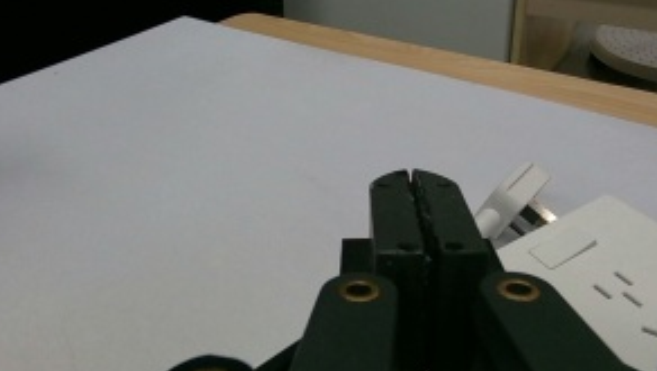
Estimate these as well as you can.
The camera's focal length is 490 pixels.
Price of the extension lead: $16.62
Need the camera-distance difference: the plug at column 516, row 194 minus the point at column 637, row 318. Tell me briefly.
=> It's 0.054 m farther away.
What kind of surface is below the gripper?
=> a plain, pale flat tabletop
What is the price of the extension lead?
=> The extension lead costs $16.62.
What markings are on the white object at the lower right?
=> narrow slots and a rectangular outline
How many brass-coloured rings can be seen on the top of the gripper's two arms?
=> There are two brass-coloured rings.
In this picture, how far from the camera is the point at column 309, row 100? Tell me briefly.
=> It's roughly 0.412 m from the lens.
